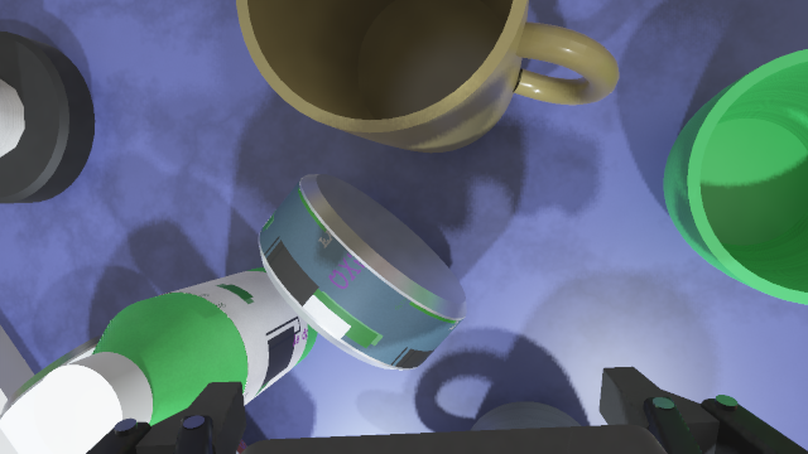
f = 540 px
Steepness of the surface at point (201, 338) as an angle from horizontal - 60 degrees
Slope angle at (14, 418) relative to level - 8 degrees
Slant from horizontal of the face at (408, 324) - 41 degrees
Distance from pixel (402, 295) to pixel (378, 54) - 12.6 centimetres
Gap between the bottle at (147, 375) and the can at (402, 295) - 2.3 centimetres
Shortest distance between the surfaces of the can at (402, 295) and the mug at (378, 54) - 2.3 centimetres
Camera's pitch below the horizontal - 78 degrees
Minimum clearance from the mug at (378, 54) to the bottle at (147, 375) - 8.1 centimetres
